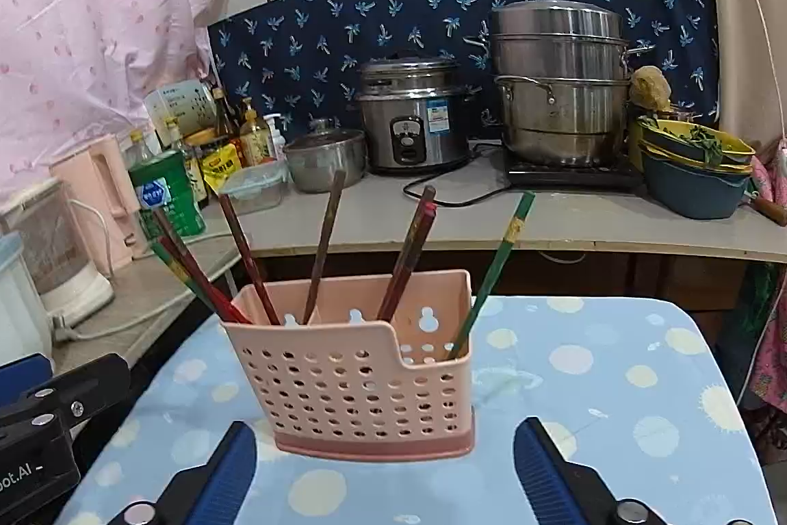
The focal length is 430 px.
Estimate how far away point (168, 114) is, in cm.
94.6
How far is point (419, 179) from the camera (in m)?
0.861
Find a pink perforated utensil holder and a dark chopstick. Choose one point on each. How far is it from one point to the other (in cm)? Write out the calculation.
Pink perforated utensil holder: pixel (342, 386), depth ≈ 31.8 cm
Dark chopstick: pixel (339, 179), depth ≈ 30.9 cm
Offset in the image plane ≈ 15.6 cm
Depth offset = 31.8 - 30.9 = 0.9 cm
Straight-line distance = √(offset in the image plane² + depth offset²) = √(15.6² + 0.9²) = 15.6 cm
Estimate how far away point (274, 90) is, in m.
1.125
